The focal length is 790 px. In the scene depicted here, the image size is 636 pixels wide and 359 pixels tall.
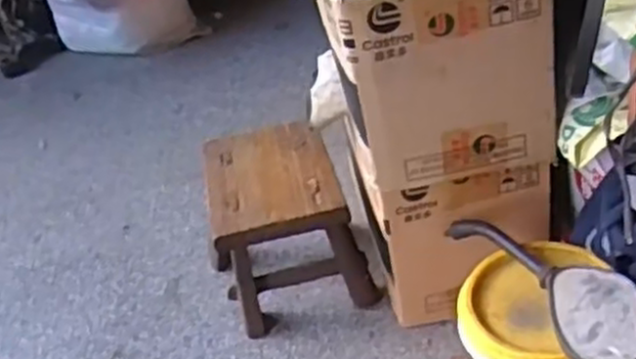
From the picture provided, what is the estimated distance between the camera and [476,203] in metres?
0.918

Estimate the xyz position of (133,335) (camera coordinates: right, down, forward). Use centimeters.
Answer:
(-25.1, 21.2, 108.8)

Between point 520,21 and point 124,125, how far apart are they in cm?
100.3

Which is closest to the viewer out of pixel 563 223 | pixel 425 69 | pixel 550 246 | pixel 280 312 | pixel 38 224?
pixel 425 69

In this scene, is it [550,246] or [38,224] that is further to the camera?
[38,224]

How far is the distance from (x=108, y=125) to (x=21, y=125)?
199 millimetres

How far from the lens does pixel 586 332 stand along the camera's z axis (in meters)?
0.718

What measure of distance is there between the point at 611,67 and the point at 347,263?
43.4 cm

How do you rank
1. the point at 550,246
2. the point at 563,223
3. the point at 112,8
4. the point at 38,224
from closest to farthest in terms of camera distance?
the point at 550,246
the point at 563,223
the point at 38,224
the point at 112,8

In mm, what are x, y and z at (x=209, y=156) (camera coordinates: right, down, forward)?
(-148, -32, 1088)

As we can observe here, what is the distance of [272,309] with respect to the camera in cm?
108.7

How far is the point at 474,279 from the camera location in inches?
33.14

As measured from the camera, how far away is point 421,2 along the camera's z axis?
0.728 m

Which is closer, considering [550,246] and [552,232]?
[550,246]

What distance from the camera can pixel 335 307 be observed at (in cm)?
107.5

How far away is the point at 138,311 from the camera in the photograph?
1.133 m

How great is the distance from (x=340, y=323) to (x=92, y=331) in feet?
1.151

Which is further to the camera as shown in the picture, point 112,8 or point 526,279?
point 112,8

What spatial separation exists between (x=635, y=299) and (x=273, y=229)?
42.8 cm

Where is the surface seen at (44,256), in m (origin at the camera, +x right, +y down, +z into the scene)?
(-0.427, 0.121, 1.256)

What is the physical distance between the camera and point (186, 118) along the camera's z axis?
154.7 centimetres

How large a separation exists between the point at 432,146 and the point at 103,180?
0.778m

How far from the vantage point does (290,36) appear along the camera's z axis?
168.5cm
